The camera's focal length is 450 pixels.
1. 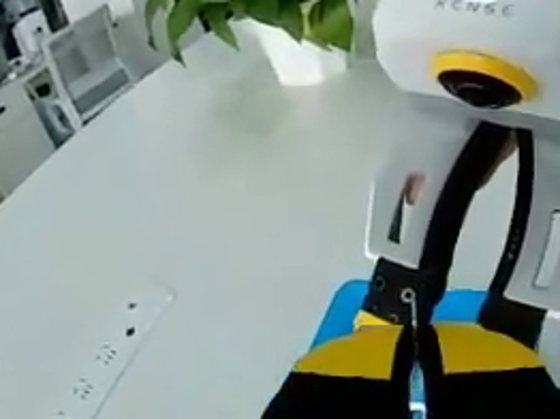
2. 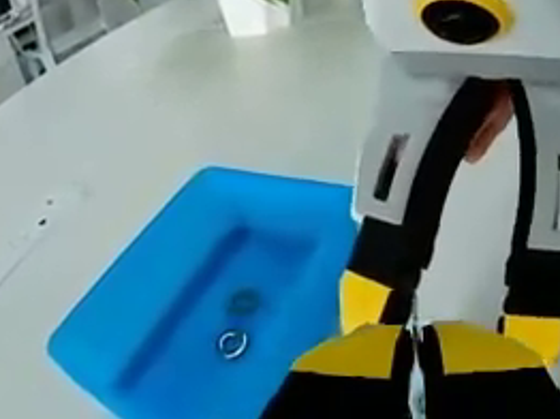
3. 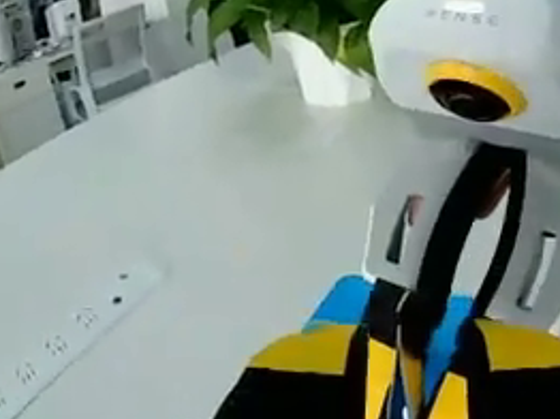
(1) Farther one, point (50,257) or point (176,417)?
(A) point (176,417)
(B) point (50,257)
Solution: B
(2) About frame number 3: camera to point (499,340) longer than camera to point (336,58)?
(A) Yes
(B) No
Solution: B
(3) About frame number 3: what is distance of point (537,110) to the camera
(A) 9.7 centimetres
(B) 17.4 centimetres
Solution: A
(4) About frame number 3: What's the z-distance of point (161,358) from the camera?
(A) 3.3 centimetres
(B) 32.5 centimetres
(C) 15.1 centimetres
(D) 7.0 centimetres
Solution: B
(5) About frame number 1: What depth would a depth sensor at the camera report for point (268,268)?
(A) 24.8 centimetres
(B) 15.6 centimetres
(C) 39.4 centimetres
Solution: C
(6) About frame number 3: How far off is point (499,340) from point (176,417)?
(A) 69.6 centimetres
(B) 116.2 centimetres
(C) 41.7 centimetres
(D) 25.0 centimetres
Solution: D
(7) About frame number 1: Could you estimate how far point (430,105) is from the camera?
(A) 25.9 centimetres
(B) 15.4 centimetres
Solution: B
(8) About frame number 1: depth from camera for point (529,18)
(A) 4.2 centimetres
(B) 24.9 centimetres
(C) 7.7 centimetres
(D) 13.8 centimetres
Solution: C
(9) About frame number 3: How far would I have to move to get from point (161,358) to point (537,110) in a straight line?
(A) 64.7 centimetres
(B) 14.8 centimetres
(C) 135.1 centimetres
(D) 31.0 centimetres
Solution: D
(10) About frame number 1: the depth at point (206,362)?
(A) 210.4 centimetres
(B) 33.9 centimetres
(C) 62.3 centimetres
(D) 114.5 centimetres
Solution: B
